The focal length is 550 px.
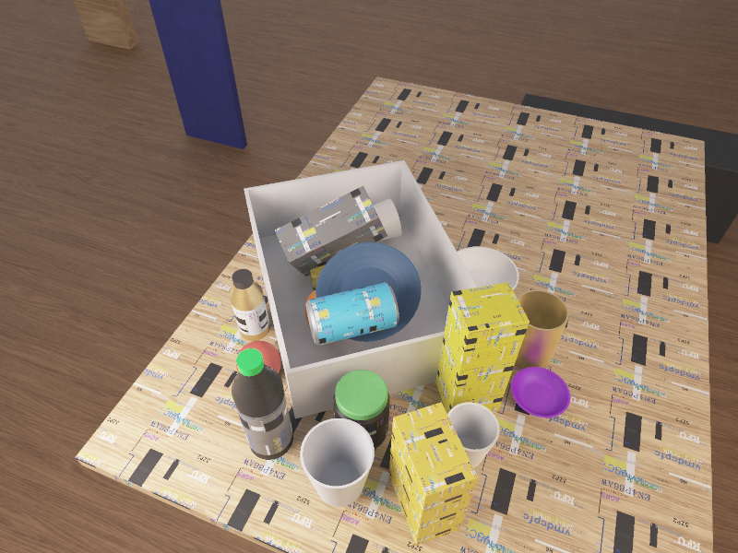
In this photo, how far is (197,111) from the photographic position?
8.173ft

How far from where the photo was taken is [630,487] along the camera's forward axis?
0.74 metres

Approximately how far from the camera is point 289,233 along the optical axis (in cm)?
89.8

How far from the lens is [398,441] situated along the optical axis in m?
0.64

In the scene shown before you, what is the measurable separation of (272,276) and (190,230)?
131.0 centimetres

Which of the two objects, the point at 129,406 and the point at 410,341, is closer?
the point at 410,341

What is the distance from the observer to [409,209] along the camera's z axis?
1052mm

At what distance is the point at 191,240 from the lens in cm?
214.3

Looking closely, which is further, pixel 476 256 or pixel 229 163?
pixel 229 163

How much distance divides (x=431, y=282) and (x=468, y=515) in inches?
15.89

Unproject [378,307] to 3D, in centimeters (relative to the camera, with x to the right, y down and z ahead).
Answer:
(1.3, 4.3, 76.7)

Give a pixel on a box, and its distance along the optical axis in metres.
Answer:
[430, 473], 0.588 metres

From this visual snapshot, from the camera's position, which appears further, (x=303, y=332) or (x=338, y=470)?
(x=303, y=332)

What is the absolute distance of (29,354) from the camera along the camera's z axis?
1781mm

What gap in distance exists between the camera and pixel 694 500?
729mm

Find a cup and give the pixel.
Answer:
(475, 429)

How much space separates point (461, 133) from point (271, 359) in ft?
2.54

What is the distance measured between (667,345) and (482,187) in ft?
1.56

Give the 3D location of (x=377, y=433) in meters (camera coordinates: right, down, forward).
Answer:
(0.012, 0.211, 0.742)

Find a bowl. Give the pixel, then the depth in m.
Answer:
(541, 392), 0.834 m
